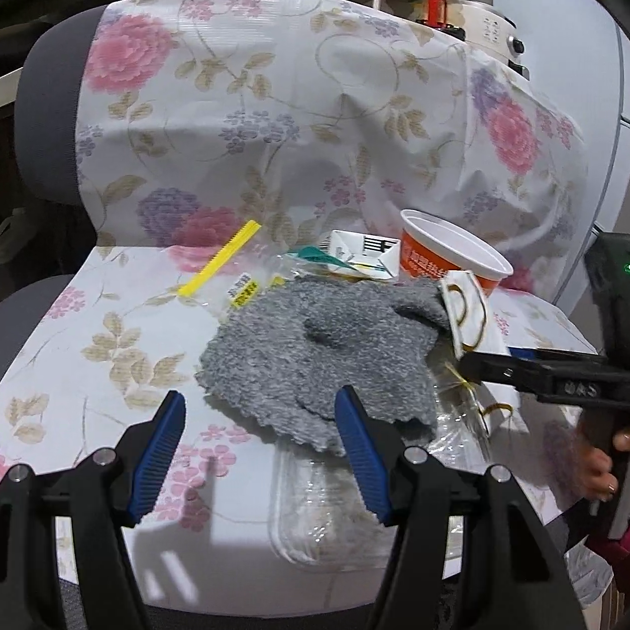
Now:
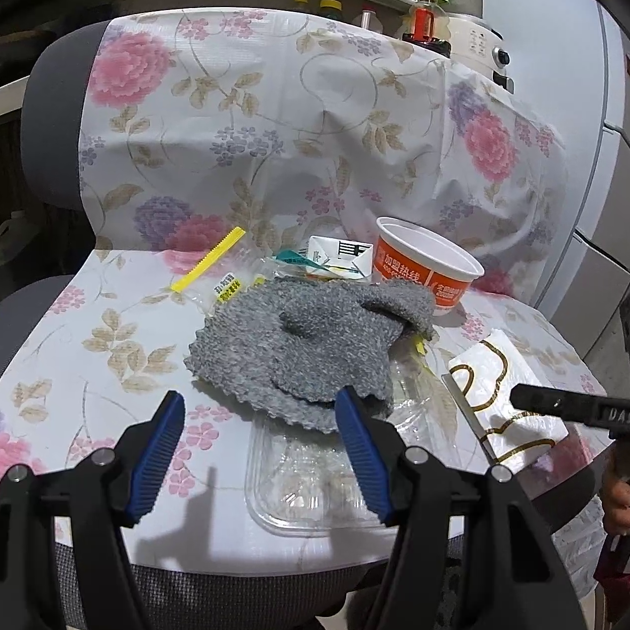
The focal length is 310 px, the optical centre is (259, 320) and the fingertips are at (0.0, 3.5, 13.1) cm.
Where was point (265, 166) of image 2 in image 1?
[279, 153]
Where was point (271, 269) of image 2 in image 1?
[289, 267]
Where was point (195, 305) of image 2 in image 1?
[205, 309]
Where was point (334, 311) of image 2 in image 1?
[367, 318]
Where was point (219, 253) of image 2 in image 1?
[232, 251]
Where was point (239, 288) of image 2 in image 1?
[256, 290]
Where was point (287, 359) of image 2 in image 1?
[313, 374]
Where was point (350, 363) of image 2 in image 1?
[386, 378]
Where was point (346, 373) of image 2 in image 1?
[382, 390]
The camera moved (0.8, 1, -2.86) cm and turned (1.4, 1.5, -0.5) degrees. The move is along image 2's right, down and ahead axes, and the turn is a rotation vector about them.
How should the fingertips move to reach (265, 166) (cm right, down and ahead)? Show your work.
Match in image 1: (279, 153)
Lens distortion: too large to triangulate
Depth by eye ~ 30.7 cm
Right of the camera ~ 0.6 cm
Down from the camera ~ -16.8 cm
Offset = (right, down, depth) - fingertips = (0.6, -16.8, 30.7) - (0.0, 3.5, 13.1) = (0.6, -20.3, 17.6) cm
Between the fingers? no
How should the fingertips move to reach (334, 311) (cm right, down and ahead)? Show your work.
Match in image 1: (367, 318)
Lens distortion: too large to triangulate
Depth by eye ~ 20.9 cm
Right of the camera = (x - centre x) * depth / focal length = (334 - 259) * 20.9 / 310 = 5.1 cm
Down from the camera = (y - centre y) * depth / focal length = (311 - 320) * 20.9 / 310 = -0.6 cm
Offset = (right, down, depth) - fingertips = (5.1, -0.6, 20.9) - (0.0, 3.5, 13.1) = (5.1, -4.1, 7.8) cm
Between the fingers? no
